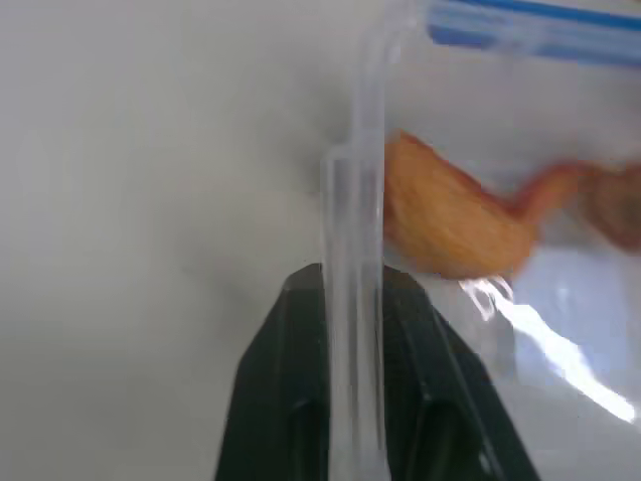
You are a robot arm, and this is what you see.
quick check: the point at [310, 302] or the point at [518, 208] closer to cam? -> The point at [310, 302], it seems.
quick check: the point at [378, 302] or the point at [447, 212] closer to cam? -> The point at [378, 302], it seems.
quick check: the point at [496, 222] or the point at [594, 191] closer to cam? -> The point at [496, 222], it seems.
